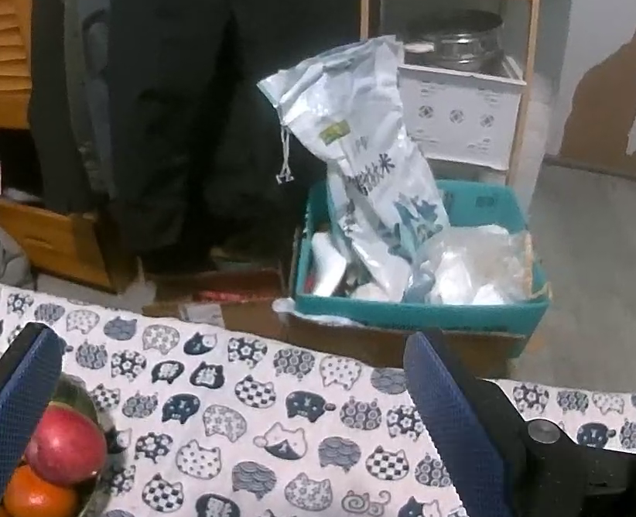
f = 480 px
Point 201,175 farther than point 201,471 by (cm)? Just the number. 35.1
How far from the camera would you say point 19,45 is (cm)? Just the number. 66.2
Range to point 169,237 (cm)? Just the number. 72.7
From where this photo was taken, how far away is point 212,488 (cm)? Just the number. 38.2
